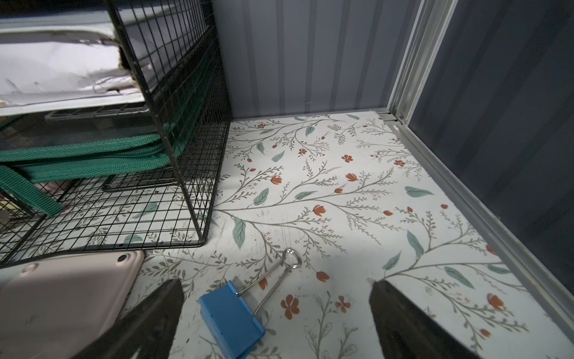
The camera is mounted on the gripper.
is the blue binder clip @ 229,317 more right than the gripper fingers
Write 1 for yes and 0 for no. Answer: 0
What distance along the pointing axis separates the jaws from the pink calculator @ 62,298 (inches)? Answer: About 1.9 in along the axis.
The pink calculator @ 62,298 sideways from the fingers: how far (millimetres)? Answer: About 192 mm left, I think.
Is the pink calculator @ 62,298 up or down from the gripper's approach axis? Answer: Move the gripper down.
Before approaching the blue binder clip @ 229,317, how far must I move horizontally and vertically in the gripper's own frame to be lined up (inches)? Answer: It's 1.6 in left and 3.1 in down.
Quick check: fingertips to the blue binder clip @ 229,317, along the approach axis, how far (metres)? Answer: Approx. 0.033 m.
